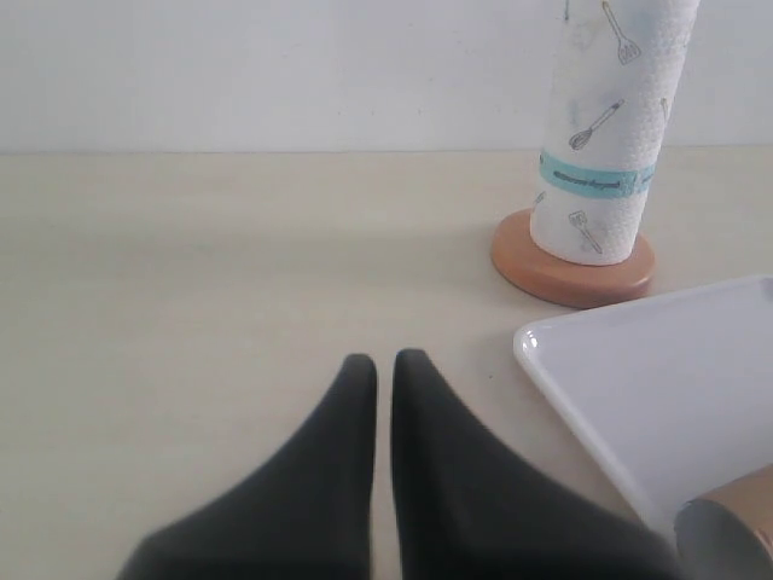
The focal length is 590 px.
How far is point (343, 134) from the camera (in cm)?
66.6
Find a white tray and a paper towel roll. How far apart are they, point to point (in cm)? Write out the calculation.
White tray: at (658, 381), depth ≈ 37.8 cm
Paper towel roll: at (623, 47), depth ≈ 34.9 cm
Difference in the image plane ≈ 20.2 cm
Depth difference = 37.8 - 34.9 = 2.9 cm
Distance = √(difference in the image plane² + depth difference²) = √(20.2² + 2.9²) = 20.4 cm
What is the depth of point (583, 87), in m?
0.375
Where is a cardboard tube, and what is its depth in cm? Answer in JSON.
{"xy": [726, 526], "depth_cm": 23.8}
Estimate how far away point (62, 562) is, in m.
0.268
